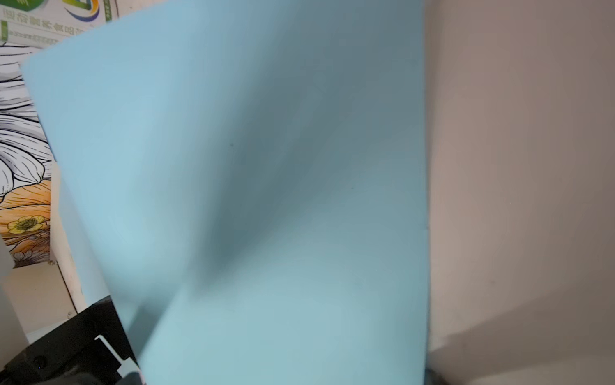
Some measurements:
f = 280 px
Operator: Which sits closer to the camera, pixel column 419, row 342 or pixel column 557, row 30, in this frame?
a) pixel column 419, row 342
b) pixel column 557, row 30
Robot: b
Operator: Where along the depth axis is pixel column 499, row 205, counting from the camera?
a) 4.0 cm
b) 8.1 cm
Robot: b
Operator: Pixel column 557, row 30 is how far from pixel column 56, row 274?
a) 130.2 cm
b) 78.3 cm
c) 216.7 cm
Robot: b
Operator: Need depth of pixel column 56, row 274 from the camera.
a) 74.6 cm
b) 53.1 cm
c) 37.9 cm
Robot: b
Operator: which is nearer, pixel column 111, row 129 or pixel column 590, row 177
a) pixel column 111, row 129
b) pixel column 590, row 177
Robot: b
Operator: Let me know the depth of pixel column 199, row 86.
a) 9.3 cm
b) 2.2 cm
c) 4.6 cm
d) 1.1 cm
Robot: a
